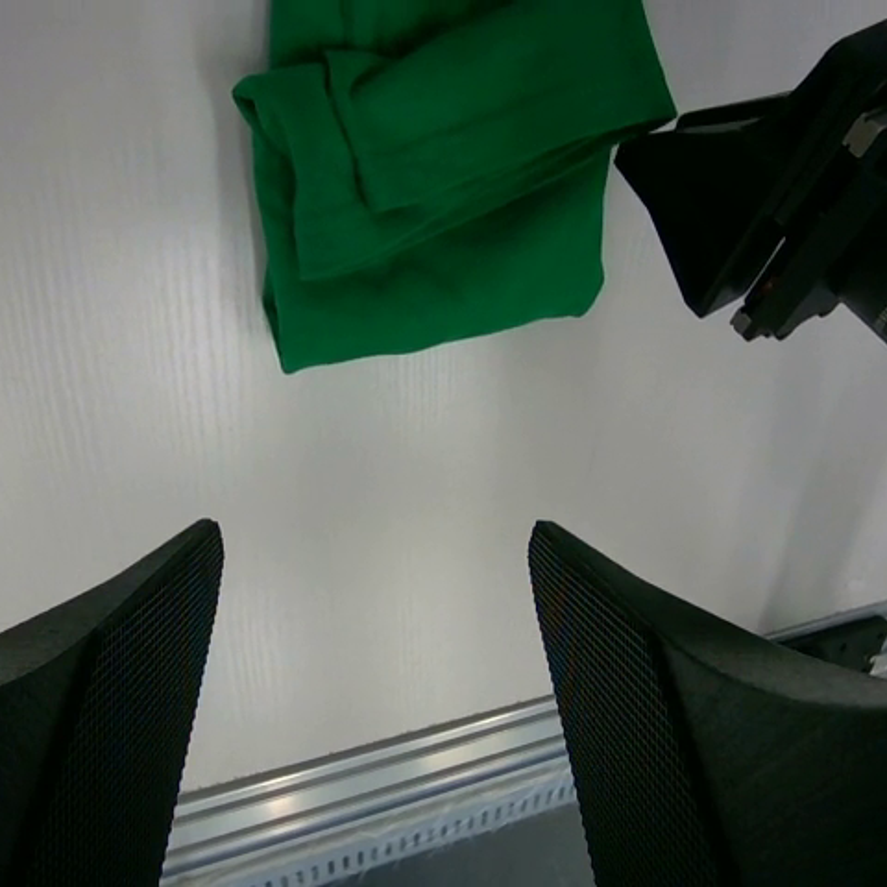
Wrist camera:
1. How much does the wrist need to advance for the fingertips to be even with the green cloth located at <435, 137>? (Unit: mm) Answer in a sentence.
Depth-wise, along the approach, the green cloth located at <435, 137> lies in front of the fingers by 180 mm.
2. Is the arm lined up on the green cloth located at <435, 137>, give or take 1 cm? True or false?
false
